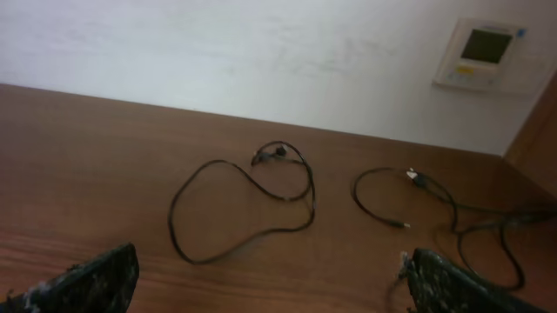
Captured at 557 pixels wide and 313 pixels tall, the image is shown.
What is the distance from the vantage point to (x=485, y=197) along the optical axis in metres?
0.490

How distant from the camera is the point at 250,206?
37.6 cm

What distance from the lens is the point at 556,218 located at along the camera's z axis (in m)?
0.467

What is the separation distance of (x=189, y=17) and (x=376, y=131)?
0.453m

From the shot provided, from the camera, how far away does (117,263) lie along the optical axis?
0.083 metres

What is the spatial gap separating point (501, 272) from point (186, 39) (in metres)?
0.616

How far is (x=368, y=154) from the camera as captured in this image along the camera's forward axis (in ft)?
1.845

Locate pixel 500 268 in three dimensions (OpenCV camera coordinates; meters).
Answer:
(0.280, 0.140, 0.348)

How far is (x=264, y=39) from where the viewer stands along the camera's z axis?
0.542 meters

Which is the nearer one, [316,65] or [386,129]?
[316,65]

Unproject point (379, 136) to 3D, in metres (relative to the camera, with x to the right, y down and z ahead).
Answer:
(0.237, -0.043, 0.642)

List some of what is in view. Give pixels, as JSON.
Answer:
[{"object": "looped cable", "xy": [309, 204]}]

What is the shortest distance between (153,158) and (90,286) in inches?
15.55

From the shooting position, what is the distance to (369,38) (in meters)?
0.538

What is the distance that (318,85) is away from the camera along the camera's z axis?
58.5 centimetres

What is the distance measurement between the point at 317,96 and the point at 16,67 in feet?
2.042

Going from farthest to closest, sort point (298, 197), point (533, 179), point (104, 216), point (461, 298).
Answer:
point (533, 179) > point (298, 197) > point (104, 216) > point (461, 298)

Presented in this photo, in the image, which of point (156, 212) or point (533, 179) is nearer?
point (156, 212)
